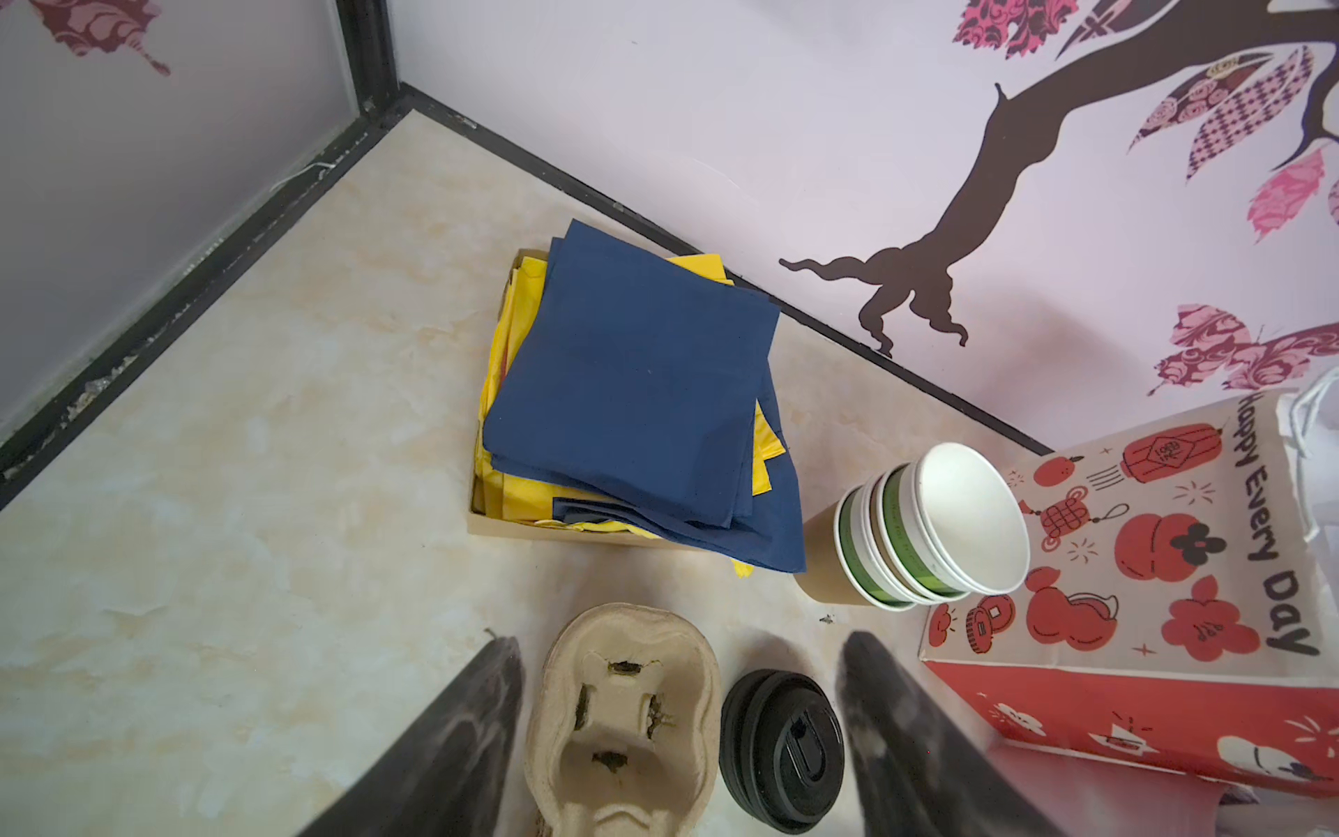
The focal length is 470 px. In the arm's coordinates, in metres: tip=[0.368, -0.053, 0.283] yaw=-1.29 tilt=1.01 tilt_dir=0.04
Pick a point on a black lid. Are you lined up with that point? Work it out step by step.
Black lid: at (783, 751)
Going straight down, the gripper lands at: (546, 671)
Error right in the picture ≈ 0.164 m
Error up in the picture ≈ -0.046 m
Picture right, in the arm's axes = (cos(yaw), sin(yaw)) = (cos(-1.29), sin(-1.29)) = (0.277, -0.961)
Picture up, in the arm's axes = (-sin(yaw), cos(yaw)) = (0.961, 0.277)
Move = error right × picture right + error up × picture up = 0.164 × (0.277, -0.961) + (-0.046) × (0.961, 0.277) = (0.001, -0.170) m
New position = tip + move = (0.368, -0.053) + (0.001, -0.170) = (0.369, -0.223) m
Distance to move = √(0.001² + (-0.170)²) = 0.170 m
Lined up (within 0.02 m)? 0.170 ≥ 0.02, so no
